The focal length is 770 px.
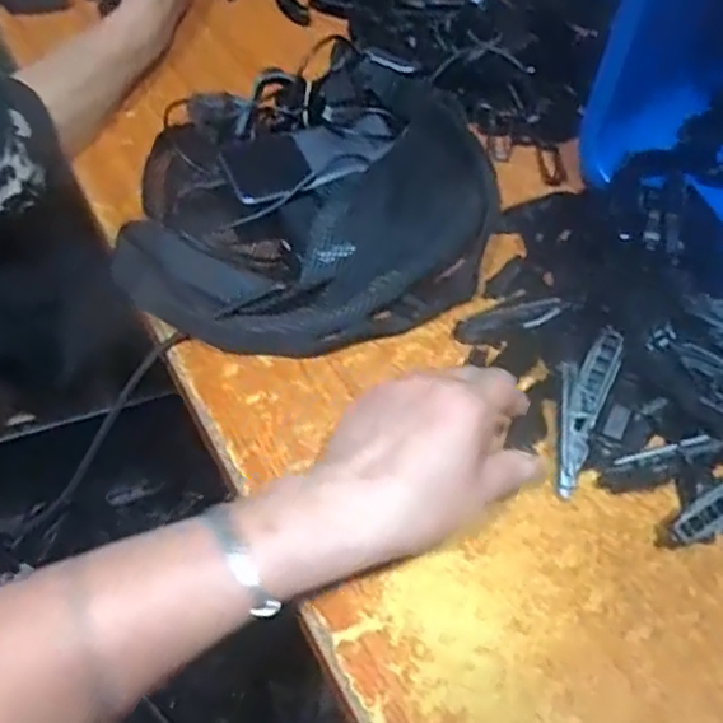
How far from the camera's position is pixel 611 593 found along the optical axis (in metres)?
0.415

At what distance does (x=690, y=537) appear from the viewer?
0.422 metres

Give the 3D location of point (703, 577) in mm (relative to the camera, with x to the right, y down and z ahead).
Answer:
(188, 119, 424)

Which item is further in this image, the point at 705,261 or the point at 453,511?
the point at 705,261

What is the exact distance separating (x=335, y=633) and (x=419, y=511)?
0.091m

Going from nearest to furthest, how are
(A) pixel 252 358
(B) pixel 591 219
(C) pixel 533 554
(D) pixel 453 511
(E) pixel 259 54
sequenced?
1. (D) pixel 453 511
2. (C) pixel 533 554
3. (A) pixel 252 358
4. (B) pixel 591 219
5. (E) pixel 259 54

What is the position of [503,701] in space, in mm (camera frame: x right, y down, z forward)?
(70, 167, 378)

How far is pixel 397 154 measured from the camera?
535 millimetres

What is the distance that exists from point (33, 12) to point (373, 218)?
48.9cm

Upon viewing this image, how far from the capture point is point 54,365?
2.425ft

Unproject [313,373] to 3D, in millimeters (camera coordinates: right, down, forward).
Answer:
(-31, 8, 497)

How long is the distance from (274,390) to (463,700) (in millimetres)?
211

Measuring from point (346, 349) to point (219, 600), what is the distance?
0.743 feet

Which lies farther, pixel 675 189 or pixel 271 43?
pixel 271 43

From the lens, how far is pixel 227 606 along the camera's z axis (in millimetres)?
319

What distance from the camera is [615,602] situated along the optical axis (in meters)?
0.412

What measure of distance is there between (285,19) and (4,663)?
0.660m

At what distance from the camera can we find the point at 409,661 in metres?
0.389

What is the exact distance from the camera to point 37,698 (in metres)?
0.294

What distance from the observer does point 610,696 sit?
1.250 ft

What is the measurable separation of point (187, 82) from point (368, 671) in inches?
21.12

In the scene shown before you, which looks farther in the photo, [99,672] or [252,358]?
[252,358]

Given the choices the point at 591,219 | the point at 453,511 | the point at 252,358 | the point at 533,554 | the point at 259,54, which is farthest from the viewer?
the point at 259,54
